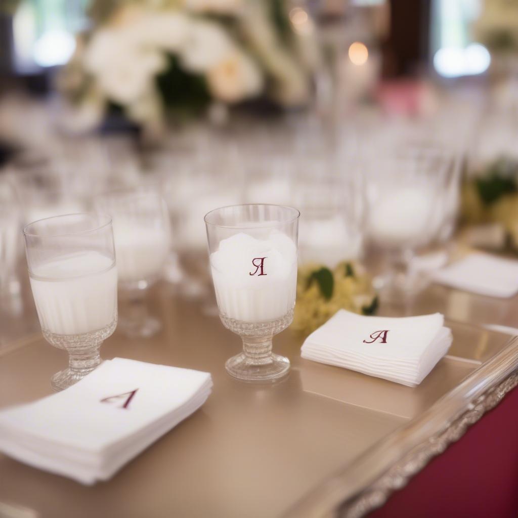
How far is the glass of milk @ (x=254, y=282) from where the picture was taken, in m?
about 0.763 meters
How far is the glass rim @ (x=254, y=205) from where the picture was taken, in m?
about 0.820 meters
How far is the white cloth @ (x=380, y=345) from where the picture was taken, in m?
about 0.797 meters
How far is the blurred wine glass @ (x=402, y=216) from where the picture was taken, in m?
about 1.017 meters
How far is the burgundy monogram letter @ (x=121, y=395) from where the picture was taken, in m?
about 0.720 meters
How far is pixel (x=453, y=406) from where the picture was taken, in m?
about 0.736 meters
